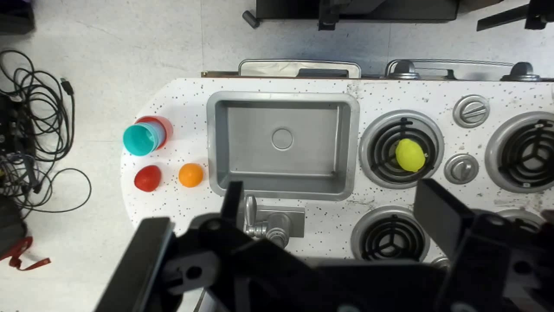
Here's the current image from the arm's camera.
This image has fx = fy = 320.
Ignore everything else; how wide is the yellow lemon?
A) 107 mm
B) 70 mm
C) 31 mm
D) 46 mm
D)
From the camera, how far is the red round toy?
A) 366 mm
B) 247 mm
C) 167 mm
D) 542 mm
D)
